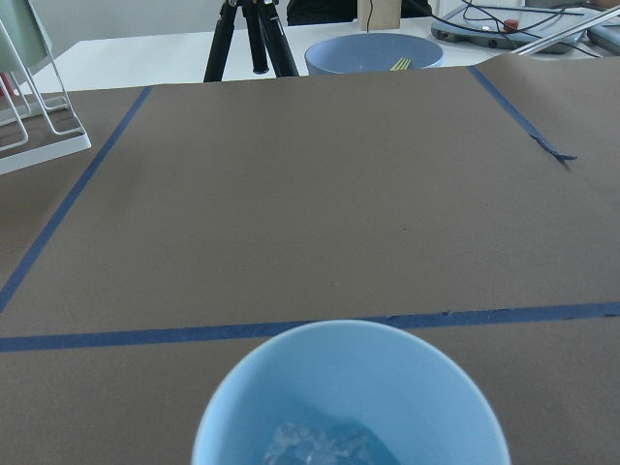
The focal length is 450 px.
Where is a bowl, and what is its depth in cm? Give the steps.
Position in the image: (366, 52)
Edges: (305, 57), (440, 47)
Size in pixels = √((440 - 305)² + (57 - 47)²) = 135 px
True size ≈ 19.4 cm
Depth = focal length · true size / size in pixels = 450 · 19.4 / 135 = 64.7 cm
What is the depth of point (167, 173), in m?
0.388
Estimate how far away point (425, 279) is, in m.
0.272
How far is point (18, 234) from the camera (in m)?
0.330
